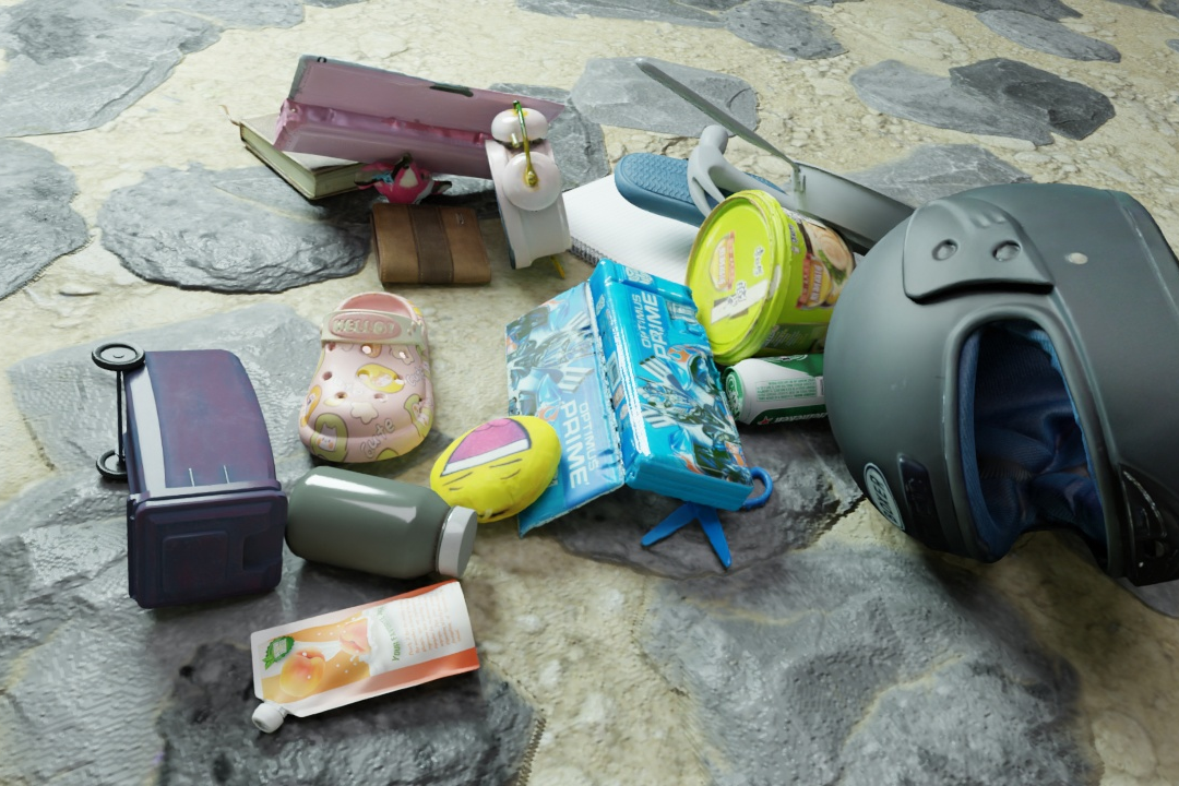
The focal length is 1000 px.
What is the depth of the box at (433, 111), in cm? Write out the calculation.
Edge pixels: (297, 65), (557, 115)
Real span ~ 24.4 cm
Apparent span = sqrt((557 - 297)**2 + (115 - 65)**2) = 265 px
Distance from the camera = focal length * real span / apparent span = 1000 * 24.4 / 265 = 92.1 cm
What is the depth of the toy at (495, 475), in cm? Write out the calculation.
Edge pixels: (431, 469), (557, 469)
Real span ~ 8.7 cm
Apparent span = 557 - 431 = 126 px
Distance from the camera = focal length * real span / apparent span = 1000 * 8.7 / 126 = 69.0 cm
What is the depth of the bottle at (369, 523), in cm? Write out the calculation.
Edge pixels: (287, 507), (473, 546)
Real span ~ 11.9 cm
Apparent span = sqrt((473 - 287)**2 + (546 - 507)**2) = 190 px
Distance from the camera = focal length * real span / apparent span = 1000 * 11.9 / 190 = 62.6 cm
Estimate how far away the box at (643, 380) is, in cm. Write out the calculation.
Edge pixels: (606, 259), (606, 493)
Real span ~ 17.7 cm
Apparent span = 493 - 259 = 234 px
Distance from the camera = focal length * real span / apparent span = 1000 * 17.7 / 234 = 75.6 cm
